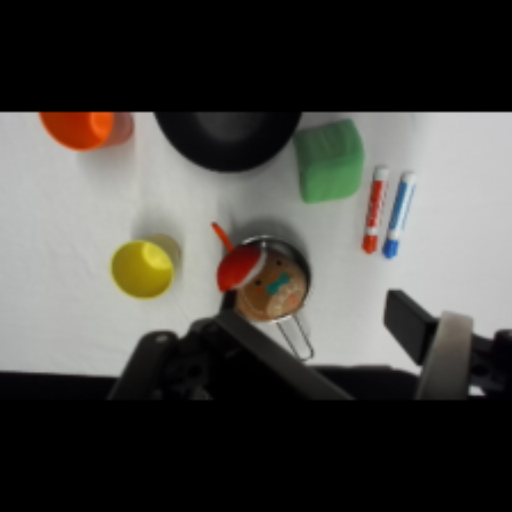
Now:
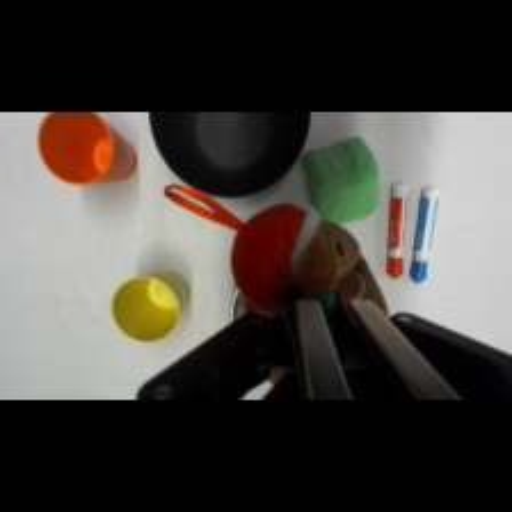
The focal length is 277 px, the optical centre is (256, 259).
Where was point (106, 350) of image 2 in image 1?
[103, 304]
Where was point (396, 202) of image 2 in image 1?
[377, 184]
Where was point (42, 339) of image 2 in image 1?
[42, 291]
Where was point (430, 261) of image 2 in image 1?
[402, 240]
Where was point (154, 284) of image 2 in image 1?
[148, 247]
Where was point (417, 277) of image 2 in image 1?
[388, 254]
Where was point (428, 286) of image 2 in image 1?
[397, 262]
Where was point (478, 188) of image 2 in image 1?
[453, 176]
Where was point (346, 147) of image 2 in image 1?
[336, 128]
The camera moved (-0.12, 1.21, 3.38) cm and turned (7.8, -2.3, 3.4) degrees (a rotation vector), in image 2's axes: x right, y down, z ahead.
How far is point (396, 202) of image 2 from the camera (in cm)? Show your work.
In image 1: (377, 184)
Lens distortion: small
Corrected for the turn = (377, 184) rotated by (-7.8, 2.3, -3.4) degrees = (383, 215)
Disparity in x = 383 − 396 = -13 px
Pixels from centre = 383 − 256 = 127 px
Depth = (focal length × move right − pixels from centre × move ahead) ÷ disparity = (277 × (-0.12) − 127 × 3.38) ÷ (-13) = (-33.24 − 429.26) ÷ (-13) = -462.5 ÷ (-13) = 35.6 cm
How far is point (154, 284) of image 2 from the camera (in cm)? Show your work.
In image 1: (148, 247)
Lens distortion: small
Corrected for the turn = (148, 247) rotated by (-7.8, 2.3, -3.4) degrees = (161, 291)
Disparity in x = 161 − 154 = 7 px, too small to triangulate
Estimated depth ≈ 39.5 cm
